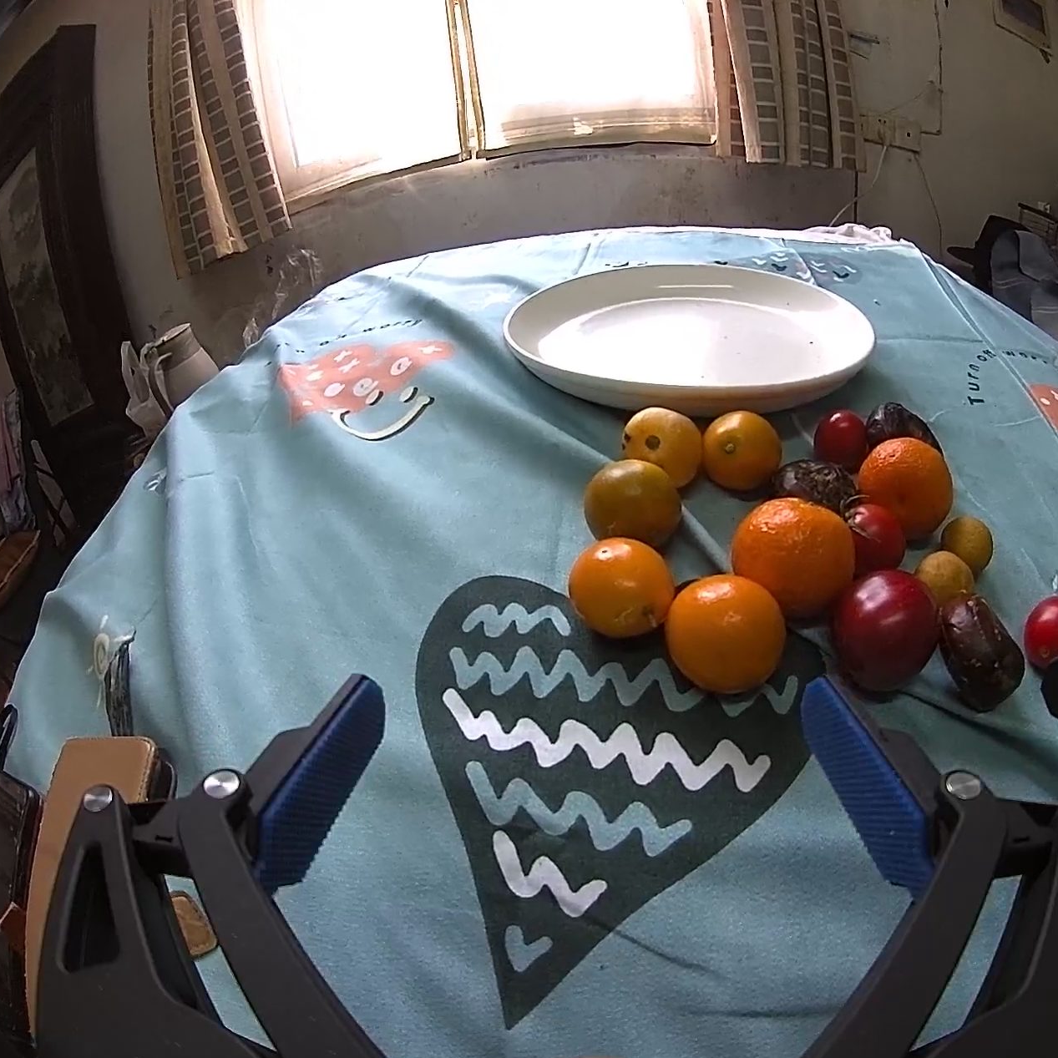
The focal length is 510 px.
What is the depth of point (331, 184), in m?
0.89
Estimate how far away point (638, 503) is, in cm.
19.5
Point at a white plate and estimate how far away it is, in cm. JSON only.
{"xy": [686, 336], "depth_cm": 35.2}
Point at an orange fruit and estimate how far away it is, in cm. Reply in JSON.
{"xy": [724, 624], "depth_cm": 14.8}
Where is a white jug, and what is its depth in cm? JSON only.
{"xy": [176, 363], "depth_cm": 71.2}
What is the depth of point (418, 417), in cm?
30.3
